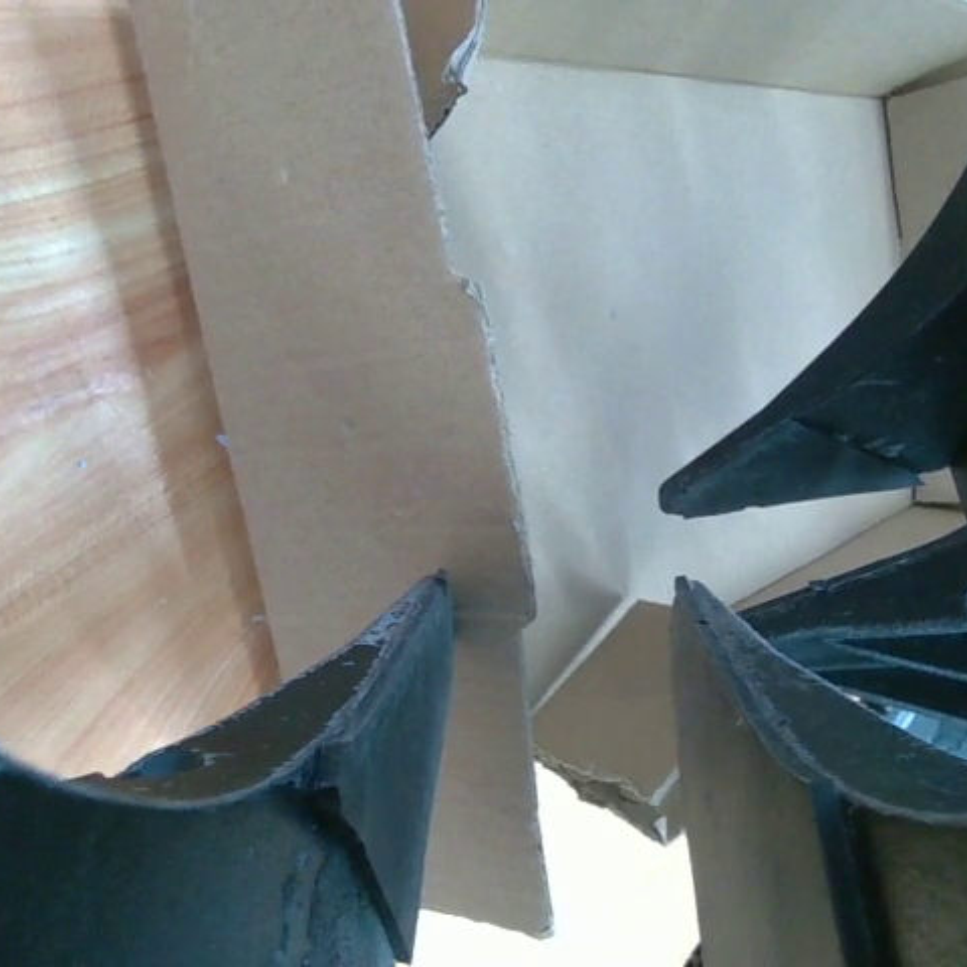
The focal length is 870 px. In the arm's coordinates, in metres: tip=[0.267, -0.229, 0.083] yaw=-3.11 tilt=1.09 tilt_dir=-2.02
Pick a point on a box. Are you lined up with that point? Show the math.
Box: pixel (651, 190)
Going straight down, the gripper lands at: (347, 565)
Offset right in the image ≈ 0.102 m
Offset up in the image ≈ 0.115 m
Image right, in the arm's axes = (cos(yaw), sin(yaw)) = (cos(-3.11), sin(-3.11)) = (-1.000, -0.032)
Image up, in the arm's axes = (-sin(yaw), cos(yaw)) = (0.032, -1.000)
Move = offset right × image right + offset up × image up = 0.102 × (-1.000, -0.032) + 0.115 × (0.032, -1.000) = (-0.098, -0.118) m
Goal = tip + move = (0.267, -0.229) + (-0.098, -0.118) = (0.169, -0.347) m
Length of the move = √((-0.098)² + (-0.118)²) = 0.153 m
Lined up (within 0.02 m)? 0.153 ≥ 0.02, so no
